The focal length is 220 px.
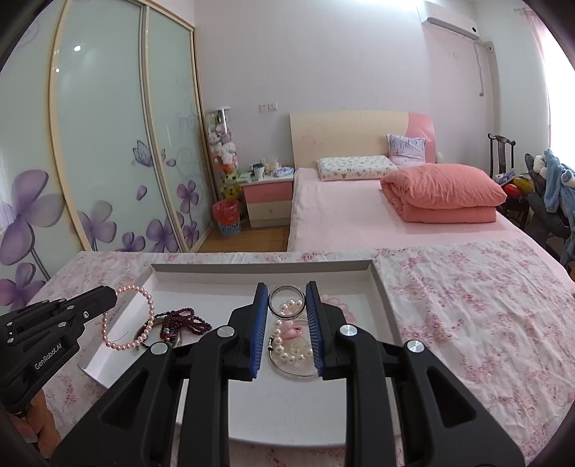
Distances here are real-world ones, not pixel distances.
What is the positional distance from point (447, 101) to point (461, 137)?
1.491 ft

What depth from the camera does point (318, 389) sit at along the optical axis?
0.156 meters

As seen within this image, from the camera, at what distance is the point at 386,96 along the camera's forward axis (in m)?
1.713

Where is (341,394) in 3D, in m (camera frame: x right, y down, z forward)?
(0.046, 0.138, 0.148)

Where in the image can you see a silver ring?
(286,301)

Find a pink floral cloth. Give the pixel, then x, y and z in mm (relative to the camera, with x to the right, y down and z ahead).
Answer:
(467, 305), at (227, 90, 199)

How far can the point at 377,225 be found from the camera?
1023 mm

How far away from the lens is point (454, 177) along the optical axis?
89.2 centimetres

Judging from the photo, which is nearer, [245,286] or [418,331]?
[418,331]

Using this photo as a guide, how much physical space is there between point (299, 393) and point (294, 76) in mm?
2247

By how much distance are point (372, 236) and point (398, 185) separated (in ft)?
1.335

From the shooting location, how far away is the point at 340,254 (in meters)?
0.337

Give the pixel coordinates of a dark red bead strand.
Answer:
(183, 323)

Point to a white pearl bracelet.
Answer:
(287, 344)

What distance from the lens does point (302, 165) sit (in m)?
2.047

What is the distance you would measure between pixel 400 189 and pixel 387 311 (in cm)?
107.6

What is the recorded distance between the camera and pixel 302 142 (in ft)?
6.404

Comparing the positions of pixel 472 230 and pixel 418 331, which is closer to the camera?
pixel 418 331

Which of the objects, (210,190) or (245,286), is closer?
(245,286)

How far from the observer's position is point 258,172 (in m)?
1.943

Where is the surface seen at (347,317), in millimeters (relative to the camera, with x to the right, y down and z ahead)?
(64, 90, 220)
